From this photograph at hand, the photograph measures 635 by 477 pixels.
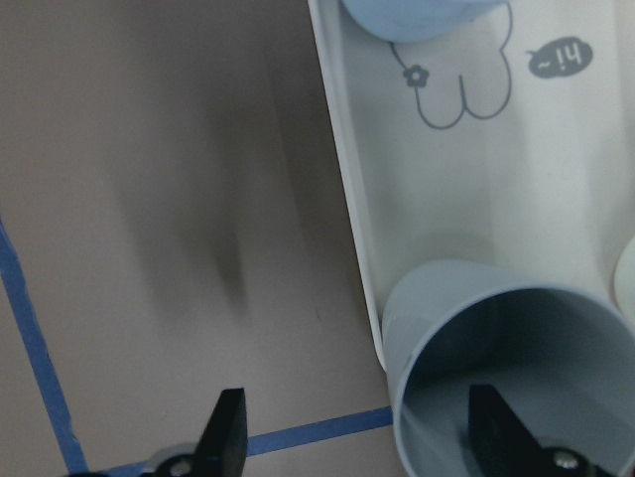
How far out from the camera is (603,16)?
0.638 feet

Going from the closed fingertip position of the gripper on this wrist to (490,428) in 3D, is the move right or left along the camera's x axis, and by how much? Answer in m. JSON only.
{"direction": "right", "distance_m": 0.036}

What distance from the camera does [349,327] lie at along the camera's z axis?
0.21m

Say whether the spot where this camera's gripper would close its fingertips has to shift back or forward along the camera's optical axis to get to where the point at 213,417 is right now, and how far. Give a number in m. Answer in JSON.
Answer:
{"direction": "back", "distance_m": 0.030}

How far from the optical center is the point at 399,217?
20.5 cm

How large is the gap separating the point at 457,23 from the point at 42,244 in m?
0.20

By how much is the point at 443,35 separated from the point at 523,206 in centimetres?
8.3

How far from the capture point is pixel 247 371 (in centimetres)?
21.4

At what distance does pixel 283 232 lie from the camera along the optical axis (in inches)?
8.03

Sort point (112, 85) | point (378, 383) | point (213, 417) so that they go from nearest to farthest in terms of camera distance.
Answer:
point (213, 417)
point (112, 85)
point (378, 383)

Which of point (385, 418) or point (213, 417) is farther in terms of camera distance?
point (385, 418)

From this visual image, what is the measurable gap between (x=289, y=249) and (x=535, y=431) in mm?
119

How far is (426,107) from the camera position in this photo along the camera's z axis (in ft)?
0.65

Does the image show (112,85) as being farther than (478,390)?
Yes

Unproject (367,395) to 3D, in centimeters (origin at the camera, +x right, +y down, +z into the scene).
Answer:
(2.2, 7.5, 22.0)

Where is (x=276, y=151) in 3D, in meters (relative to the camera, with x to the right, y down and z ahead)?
(-0.020, -0.037, 0.198)

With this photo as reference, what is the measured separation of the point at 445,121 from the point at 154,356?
0.552 feet

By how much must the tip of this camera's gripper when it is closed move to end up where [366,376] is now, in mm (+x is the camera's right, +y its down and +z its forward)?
(9, 7, 57)

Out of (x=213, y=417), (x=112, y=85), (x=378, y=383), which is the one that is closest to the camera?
(x=213, y=417)

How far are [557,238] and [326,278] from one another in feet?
0.35

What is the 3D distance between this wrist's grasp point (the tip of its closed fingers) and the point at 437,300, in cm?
5.0

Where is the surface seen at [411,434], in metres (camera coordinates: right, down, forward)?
(0.033, 0.073, 0.169)

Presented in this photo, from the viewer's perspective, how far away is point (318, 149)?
19.9 cm

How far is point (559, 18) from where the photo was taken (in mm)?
194

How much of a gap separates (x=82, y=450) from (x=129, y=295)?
0.08 meters

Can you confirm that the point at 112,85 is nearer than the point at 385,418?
Yes

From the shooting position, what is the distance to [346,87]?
194 millimetres
